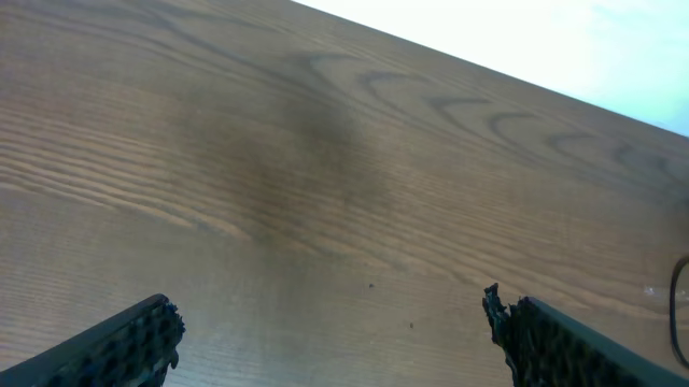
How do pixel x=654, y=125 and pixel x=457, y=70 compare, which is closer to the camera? pixel x=457, y=70
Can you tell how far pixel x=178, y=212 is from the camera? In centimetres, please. 36.4 cm
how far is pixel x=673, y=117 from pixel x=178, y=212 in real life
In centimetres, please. 79.8 cm
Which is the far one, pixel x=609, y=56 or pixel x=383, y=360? pixel x=609, y=56
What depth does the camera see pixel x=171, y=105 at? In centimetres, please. 40.0 cm
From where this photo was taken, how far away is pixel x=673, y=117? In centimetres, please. 60.4 cm
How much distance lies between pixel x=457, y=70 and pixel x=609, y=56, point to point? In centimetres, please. 21.8 cm
